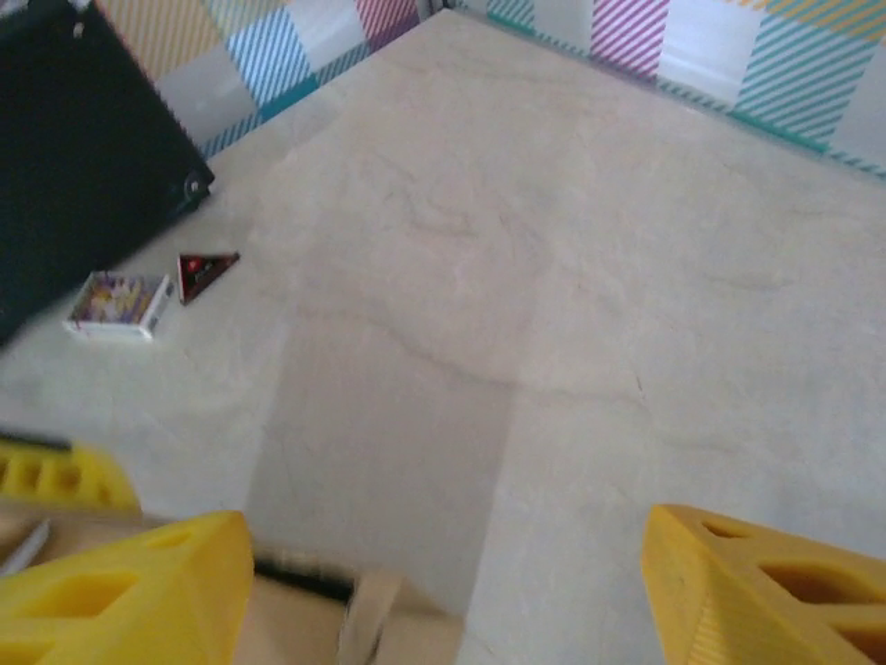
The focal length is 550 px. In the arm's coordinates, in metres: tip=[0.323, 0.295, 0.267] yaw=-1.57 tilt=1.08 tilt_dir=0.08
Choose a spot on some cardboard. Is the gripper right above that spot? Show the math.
Cardboard: pixel (319, 633)
Going straight down, the gripper lands at: (516, 660)
Gap right in the image ≈ -0.057 m
Gap up in the image ≈ -0.003 m
Image right, in the arm's axes = (cos(yaw), sin(yaw)) = (cos(-1.57), sin(-1.57)) = (0.001, -1.000)
Image up, in the arm's axes = (-sin(yaw), cos(yaw)) = (1.000, 0.001)
Move = gap right * image right + gap up * image up = -0.057 * (0.001, -1.000) + (-0.003) * (1.000, 0.001) = (-0.003, 0.057) m
Target = tip + move = (0.323, 0.295) + (-0.003, 0.057) = (0.320, 0.352) m
Length of the move = sqrt((-0.003)^2 + 0.057^2) = 0.057 m
Lined up (within 0.02 m)? 0.057 >= 0.02, so no
